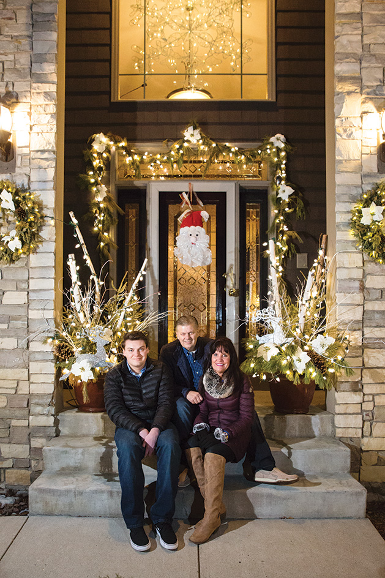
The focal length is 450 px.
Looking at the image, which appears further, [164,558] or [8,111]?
[8,111]

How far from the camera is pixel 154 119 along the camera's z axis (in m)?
4.92

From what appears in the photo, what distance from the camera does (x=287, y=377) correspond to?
3.27 meters

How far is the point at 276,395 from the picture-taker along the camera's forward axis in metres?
3.48

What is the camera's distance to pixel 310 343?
127 inches

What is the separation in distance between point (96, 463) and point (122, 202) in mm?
2932

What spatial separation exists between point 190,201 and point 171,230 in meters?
0.39

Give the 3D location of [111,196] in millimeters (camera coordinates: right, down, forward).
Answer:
(-877, -999, 4812)

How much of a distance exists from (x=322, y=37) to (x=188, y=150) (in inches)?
77.3

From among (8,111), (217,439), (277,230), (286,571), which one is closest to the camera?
(286,571)

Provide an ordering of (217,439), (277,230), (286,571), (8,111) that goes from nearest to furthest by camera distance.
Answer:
1. (286,571)
2. (217,439)
3. (8,111)
4. (277,230)

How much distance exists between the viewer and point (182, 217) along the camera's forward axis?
4.83 m

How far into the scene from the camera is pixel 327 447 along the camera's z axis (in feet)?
10.4

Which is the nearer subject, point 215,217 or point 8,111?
point 8,111

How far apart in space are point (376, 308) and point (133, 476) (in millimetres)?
2161

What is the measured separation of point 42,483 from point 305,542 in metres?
1.67

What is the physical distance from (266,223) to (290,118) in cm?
115

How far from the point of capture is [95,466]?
312 cm

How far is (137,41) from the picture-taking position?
16.3 feet

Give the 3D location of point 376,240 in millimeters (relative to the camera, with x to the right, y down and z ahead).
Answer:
(1364, -356, 3307)

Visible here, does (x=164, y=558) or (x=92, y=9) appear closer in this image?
(x=164, y=558)

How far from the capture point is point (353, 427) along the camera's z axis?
11.1 feet

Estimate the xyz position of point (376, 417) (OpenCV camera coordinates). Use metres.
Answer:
(1.40, 0.98, 3.39)
